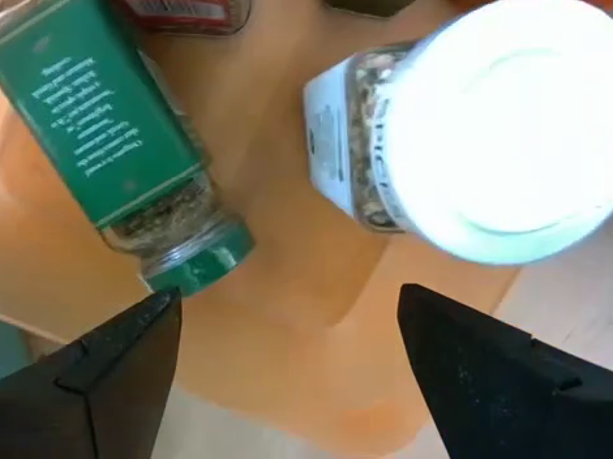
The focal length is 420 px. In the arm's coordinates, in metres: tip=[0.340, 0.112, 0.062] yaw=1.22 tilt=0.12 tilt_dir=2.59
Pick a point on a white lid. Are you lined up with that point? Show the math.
White lid: pixel (510, 120)
Spot straight below the gripper: (273, 232)
Error right in the picture ≈ 0.033 m
Error up in the picture ≈ 0.045 m
Picture right, in the arm's axes = (cos(yaw), sin(yaw)) = (cos(1.22), sin(1.22)) = (0.344, 0.939)
Picture up, in the arm's axes = (-sin(yaw), cos(yaw)) = (-0.939, 0.344)
Move = error right × picture right + error up × picture up = 0.033 × (0.344, 0.939) + 0.045 × (-0.939, 0.344) = (-0.031, 0.046) m
Goal = tip + move = (0.340, 0.112) + (-0.031, 0.046) = (0.309, 0.158) m
Distance to move = √((-0.031)² + 0.046²) = 0.055 m
Lined up (within 0.02 m)? 0.055 ≥ 0.02, so no
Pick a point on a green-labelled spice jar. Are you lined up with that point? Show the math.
Green-labelled spice jar: pixel (114, 154)
Spot straight below the gripper: (273, 232)
Error right in the picture ≈ -0.054 m
Error up in the picture ≈ 0.037 m
Picture right, in the arm's axes = (cos(yaw), sin(yaw)) = (cos(1.22), sin(1.22)) = (0.344, 0.939)
Picture up, in the arm's axes = (-sin(yaw), cos(yaw)) = (-0.939, 0.344)
Move = error right × picture right + error up × picture up = -0.054 × (0.344, 0.939) + 0.037 × (-0.939, 0.344) = (-0.053, -0.038) m
Goal = tip + move = (0.340, 0.112) + (-0.053, -0.038) = (0.287, 0.074) m
Distance to move = √((-0.053)² + (-0.038)²) = 0.065 m
Lined up (within 0.02 m)? 0.065 ≥ 0.02, so no
